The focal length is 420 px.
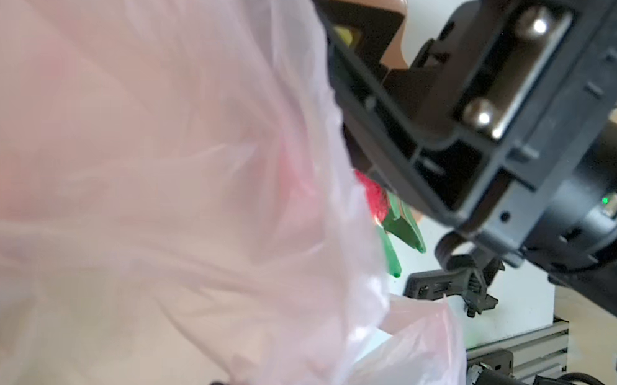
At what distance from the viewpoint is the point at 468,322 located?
1.954 ft

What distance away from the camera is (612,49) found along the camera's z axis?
0.12 m

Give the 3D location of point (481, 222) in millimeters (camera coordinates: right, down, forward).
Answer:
(46, 7, 126)

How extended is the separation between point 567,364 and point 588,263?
772 millimetres

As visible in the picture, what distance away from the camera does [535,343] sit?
0.73 m

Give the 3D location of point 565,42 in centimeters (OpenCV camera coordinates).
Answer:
(6.1, -3.5, 11.3)

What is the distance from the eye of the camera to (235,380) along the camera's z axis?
0.09m

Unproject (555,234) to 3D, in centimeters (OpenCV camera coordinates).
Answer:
(8.0, 1.2, 15.6)

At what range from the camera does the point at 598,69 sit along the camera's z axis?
0.12 m

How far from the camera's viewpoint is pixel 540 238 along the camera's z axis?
157mm

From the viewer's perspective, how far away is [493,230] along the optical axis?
0.417 feet

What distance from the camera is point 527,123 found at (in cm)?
11.8

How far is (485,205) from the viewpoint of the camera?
0.414ft
